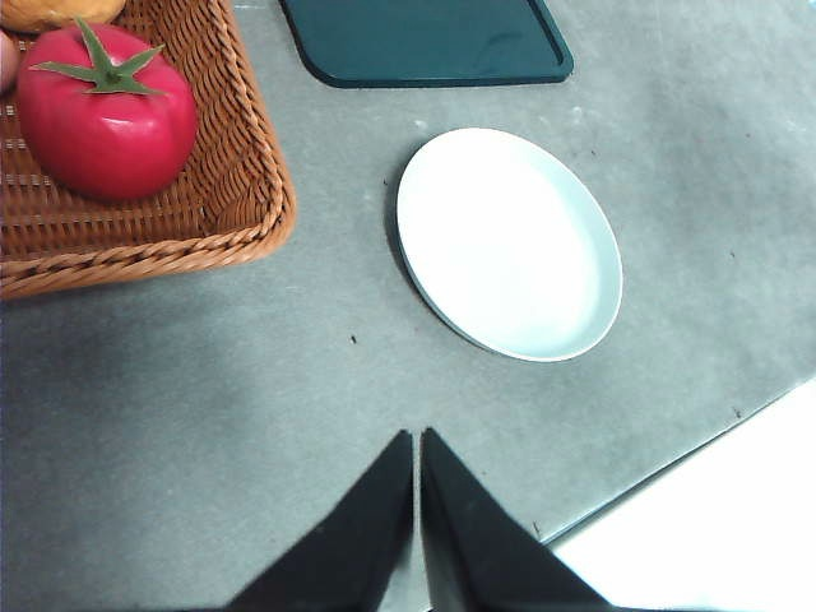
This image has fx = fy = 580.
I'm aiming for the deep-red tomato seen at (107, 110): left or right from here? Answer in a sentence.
Horizontally, the deep-red tomato seen at (107, 110) is offset from the gripper to the left.
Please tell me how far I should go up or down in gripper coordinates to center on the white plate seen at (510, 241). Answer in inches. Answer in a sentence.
The gripper's vertical error to the white plate seen at (510, 241), expressed in its own frame, is 1.4 in down.
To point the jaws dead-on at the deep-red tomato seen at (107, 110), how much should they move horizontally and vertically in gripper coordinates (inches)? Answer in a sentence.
The alignment correction needed for the deep-red tomato seen at (107, 110) in the tool frame is 5.4 in left and 2.5 in up.
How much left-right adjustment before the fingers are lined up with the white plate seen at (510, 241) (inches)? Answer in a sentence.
The left/right displacement of the white plate seen at (510, 241) relative to the tool tip is 2.7 in right.
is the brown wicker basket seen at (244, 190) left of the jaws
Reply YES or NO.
YES
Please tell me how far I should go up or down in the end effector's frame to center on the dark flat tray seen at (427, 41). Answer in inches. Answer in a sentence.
The up/down move of the end effector in its own frame that lines it up with the dark flat tray seen at (427, 41) is 4.3 in up.
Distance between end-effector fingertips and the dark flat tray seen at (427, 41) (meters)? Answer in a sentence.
The separation between the fingertips and the dark flat tray seen at (427, 41) measures 0.435 m.
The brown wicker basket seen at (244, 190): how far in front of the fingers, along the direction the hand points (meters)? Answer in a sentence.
In the pointing direction, the distance still to close between the jaws and the brown wicker basket seen at (244, 190) is 0.207 m.
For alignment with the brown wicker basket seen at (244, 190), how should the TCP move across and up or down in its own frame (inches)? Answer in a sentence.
The in-plane displacement from the gripper axis to the brown wicker basket seen at (244, 190) amounts to 3.7 in left and 0.8 in up.
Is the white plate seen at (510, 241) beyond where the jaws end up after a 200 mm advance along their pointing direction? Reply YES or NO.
YES
